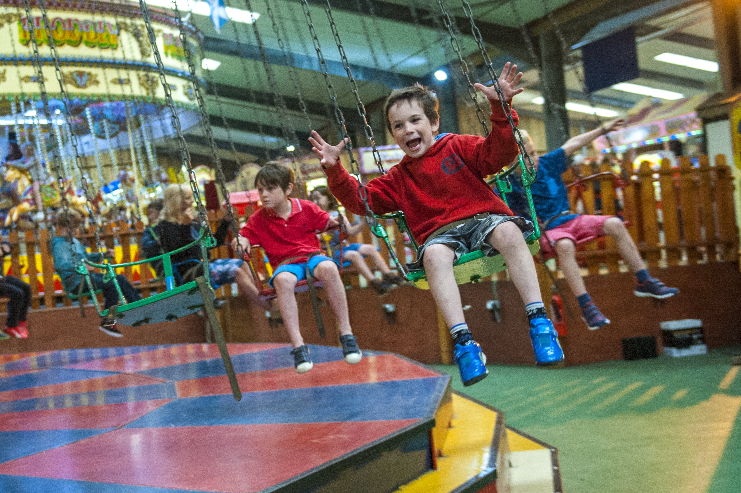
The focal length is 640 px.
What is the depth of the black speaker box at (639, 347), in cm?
502.7
